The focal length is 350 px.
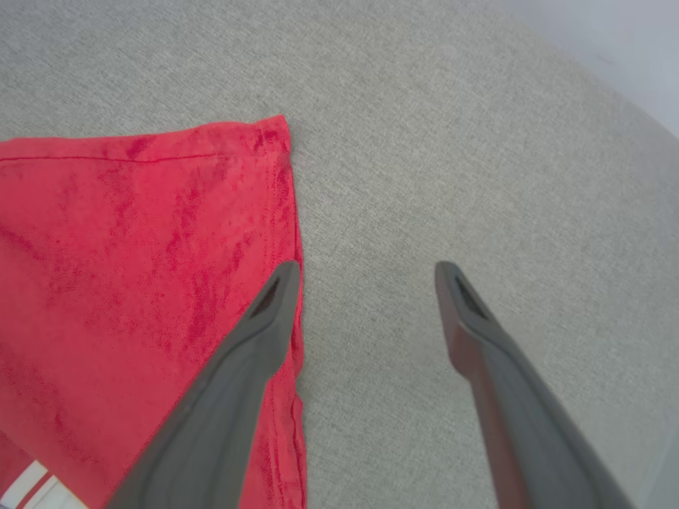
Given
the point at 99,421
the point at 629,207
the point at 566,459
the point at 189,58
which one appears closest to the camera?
the point at 566,459

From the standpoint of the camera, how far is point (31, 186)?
8.14 inches

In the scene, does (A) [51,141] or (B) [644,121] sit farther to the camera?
(B) [644,121]

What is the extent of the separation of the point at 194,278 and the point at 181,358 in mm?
47

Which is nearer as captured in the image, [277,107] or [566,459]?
[566,459]

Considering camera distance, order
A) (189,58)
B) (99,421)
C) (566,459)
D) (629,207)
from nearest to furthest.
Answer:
(566,459)
(99,421)
(189,58)
(629,207)

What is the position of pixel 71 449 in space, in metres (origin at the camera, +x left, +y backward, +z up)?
(0.149, -0.195, -0.108)

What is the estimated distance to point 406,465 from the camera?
220mm

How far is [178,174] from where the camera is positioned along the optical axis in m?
0.214

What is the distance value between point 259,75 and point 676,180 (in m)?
0.357

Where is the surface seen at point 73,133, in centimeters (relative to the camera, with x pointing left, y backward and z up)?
(16.0, -21.2, 7.3)

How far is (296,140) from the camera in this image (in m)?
0.226

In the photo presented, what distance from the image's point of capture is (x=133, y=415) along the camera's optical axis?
0.651 feet

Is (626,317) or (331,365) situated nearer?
(331,365)

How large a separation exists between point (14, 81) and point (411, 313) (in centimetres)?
28.7

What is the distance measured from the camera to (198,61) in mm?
225

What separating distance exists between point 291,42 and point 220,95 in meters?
0.062

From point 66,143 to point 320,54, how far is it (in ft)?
0.553

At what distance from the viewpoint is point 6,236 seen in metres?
0.202

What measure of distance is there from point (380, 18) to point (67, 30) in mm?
208

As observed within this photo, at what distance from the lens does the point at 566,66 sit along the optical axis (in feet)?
0.901

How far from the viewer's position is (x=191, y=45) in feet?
0.741

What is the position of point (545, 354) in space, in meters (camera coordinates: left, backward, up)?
(-0.147, -0.236, -0.072)
